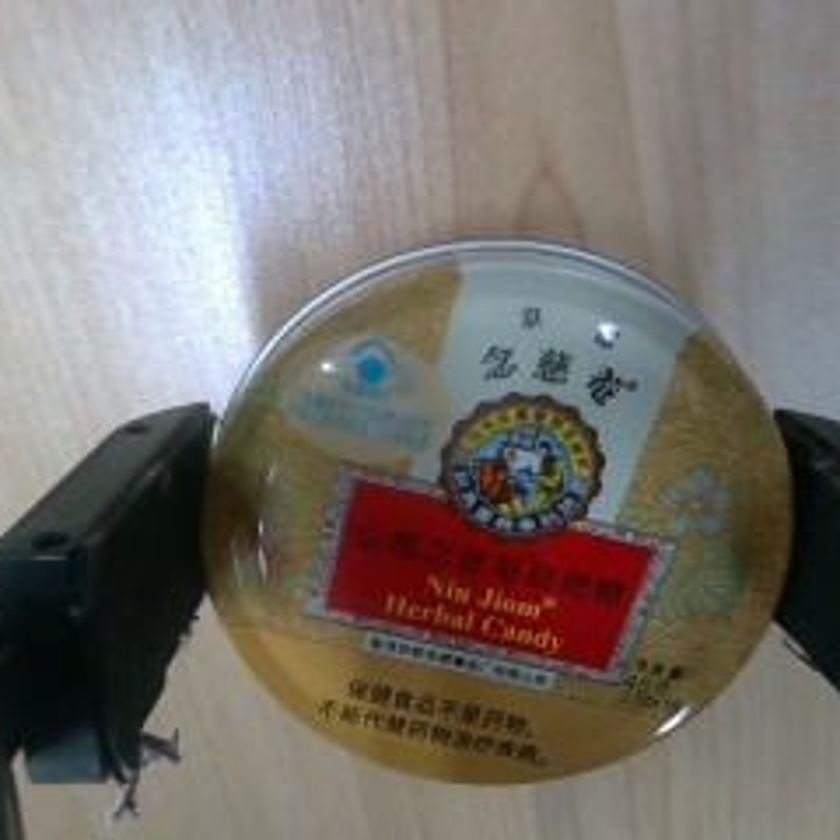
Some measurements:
Could a parallel gripper set to 10 cm close around the round gold candy tin at column 502, row 516?
yes
Estimate the distance between the camera and the round gold candy tin at column 502, row 516. Round it.
around 8 cm
